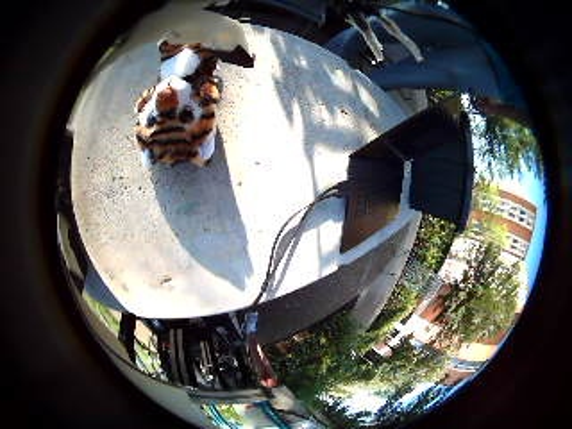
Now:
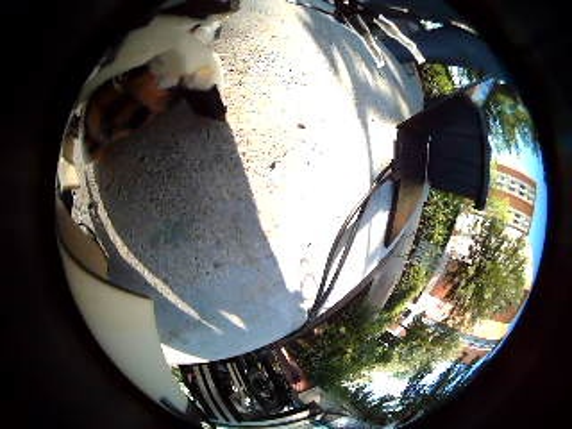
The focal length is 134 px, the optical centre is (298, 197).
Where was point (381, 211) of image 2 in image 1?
[331, 221]
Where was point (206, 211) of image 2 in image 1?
[203, 201]
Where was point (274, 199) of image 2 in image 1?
[237, 200]
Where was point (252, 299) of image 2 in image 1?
[220, 260]
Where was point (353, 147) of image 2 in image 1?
[296, 173]
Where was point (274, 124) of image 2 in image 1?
[240, 161]
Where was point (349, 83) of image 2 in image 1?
[300, 127]
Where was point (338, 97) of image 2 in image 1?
[287, 140]
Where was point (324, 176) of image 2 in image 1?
[270, 190]
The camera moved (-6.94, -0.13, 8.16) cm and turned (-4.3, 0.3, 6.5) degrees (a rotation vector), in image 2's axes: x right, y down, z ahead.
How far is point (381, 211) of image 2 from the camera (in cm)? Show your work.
Same point in image 1: (331, 221)
Lens distortion: too large to triangulate
Depth by eye ≈ 21.4 cm
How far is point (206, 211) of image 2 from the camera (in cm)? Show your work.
Same point in image 1: (203, 201)
Lens distortion: too large to triangulate
Depth by eye ≈ 7.5 cm
